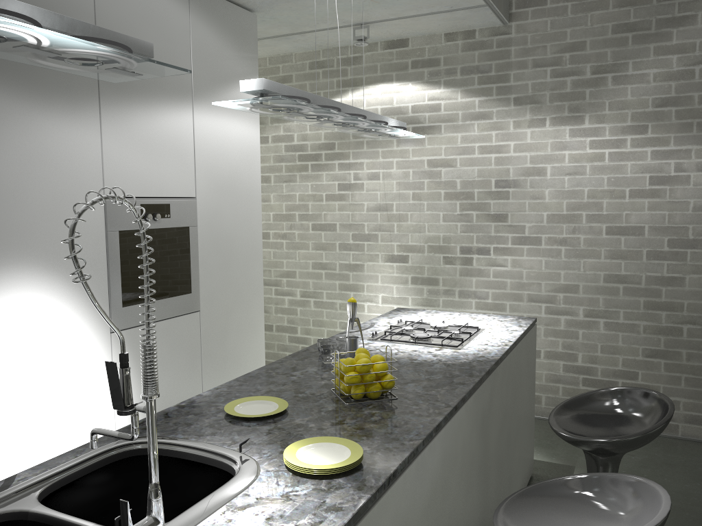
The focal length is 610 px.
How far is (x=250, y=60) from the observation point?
416 cm

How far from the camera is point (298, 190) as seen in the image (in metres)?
5.46

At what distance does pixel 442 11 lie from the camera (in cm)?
422

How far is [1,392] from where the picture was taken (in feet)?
8.60

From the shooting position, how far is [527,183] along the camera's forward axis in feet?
15.0

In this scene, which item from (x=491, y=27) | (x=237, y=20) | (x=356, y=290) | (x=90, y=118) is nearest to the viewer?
(x=90, y=118)

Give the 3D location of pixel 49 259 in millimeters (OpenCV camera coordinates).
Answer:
(-1394, -17, 2806)

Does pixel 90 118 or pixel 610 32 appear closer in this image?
pixel 90 118

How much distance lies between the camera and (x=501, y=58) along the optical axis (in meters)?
4.58

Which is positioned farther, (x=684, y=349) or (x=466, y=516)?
(x=684, y=349)

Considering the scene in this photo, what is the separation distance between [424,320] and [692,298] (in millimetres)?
2001

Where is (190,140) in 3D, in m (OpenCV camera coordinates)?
(-0.96, -0.74, 3.64)

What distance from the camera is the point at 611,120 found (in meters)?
4.30

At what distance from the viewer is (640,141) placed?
4.23m

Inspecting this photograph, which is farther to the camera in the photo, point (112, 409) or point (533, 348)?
point (533, 348)

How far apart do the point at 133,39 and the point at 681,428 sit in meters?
4.33

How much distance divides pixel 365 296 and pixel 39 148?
306cm

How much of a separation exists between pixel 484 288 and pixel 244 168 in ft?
6.83

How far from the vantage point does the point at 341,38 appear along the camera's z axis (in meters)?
4.89

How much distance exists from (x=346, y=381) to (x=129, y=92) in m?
2.05

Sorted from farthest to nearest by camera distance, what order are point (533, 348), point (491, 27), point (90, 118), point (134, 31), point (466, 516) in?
point (491, 27) > point (533, 348) > point (134, 31) > point (90, 118) > point (466, 516)

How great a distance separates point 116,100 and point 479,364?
7.32 ft

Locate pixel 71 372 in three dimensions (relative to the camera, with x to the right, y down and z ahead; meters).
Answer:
(-1.35, 0.53, 2.94)
